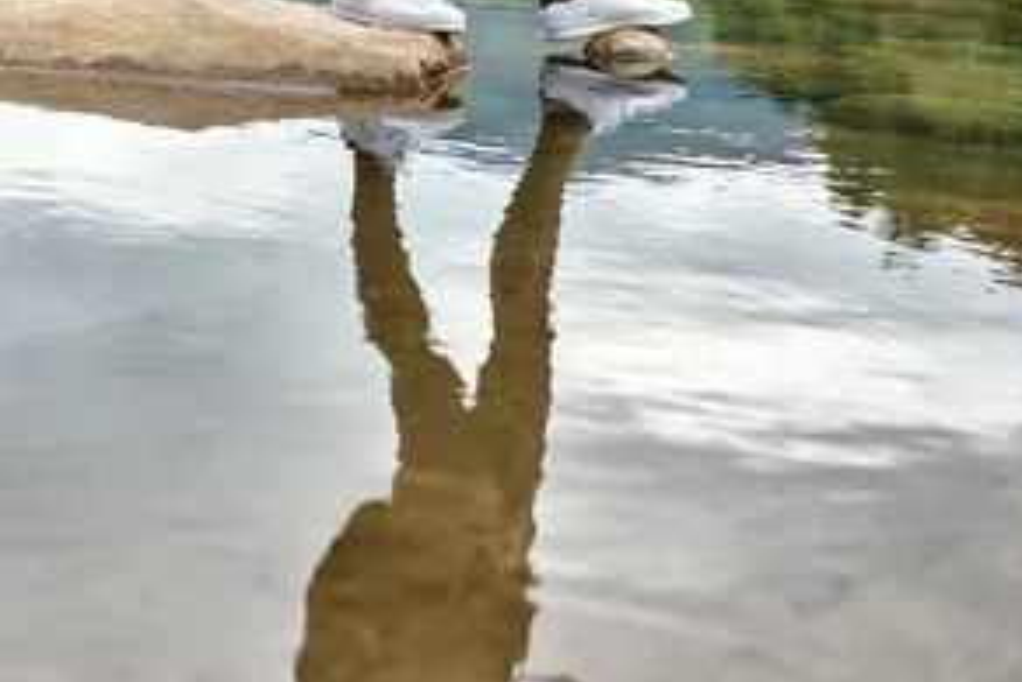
Say the depth of the white shoe at (607, 8). Use m.
=> Around 4.74m
